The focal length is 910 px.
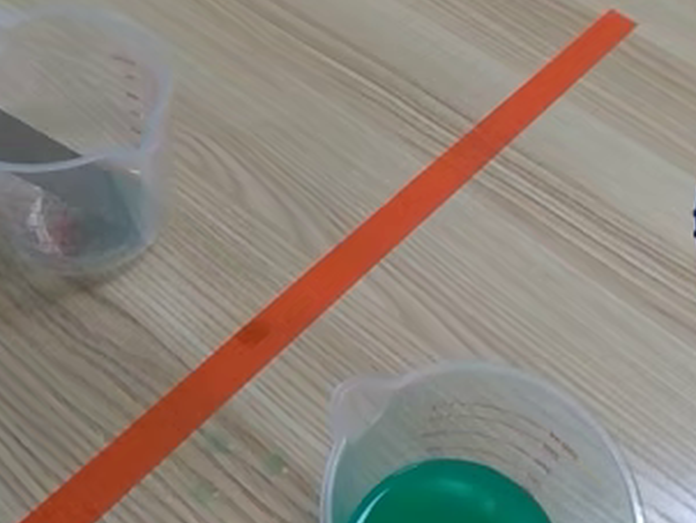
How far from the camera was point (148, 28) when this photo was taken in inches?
19.74

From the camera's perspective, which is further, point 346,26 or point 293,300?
point 346,26

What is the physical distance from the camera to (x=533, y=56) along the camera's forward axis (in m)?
0.505

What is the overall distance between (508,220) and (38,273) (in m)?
0.216

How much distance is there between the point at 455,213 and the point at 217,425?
151 mm

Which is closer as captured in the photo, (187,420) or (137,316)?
(187,420)

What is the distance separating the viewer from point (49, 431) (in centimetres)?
36.7

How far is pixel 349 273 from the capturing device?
415 mm

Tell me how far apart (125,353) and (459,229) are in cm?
16.1

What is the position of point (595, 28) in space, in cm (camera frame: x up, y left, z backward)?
(13.9, -14.8, -52.2)

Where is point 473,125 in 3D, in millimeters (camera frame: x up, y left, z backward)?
(72, -67, -472)

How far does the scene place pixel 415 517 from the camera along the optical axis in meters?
0.336

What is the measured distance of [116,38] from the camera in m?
0.385

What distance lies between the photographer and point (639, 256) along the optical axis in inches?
16.80

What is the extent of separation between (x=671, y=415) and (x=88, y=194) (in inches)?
9.99

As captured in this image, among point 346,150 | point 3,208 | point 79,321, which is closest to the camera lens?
point 3,208

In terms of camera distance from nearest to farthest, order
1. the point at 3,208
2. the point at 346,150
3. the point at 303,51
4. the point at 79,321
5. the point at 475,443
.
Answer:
the point at 475,443
the point at 3,208
the point at 79,321
the point at 346,150
the point at 303,51

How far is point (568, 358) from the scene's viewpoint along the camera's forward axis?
39.4 cm

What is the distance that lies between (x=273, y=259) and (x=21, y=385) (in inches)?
4.57

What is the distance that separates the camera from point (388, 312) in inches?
15.89

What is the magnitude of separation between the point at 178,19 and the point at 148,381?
8.88 inches

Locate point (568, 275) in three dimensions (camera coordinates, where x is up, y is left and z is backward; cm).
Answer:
(-0.6, -10.3, -41.9)

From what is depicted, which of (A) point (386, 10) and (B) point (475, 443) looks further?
(A) point (386, 10)
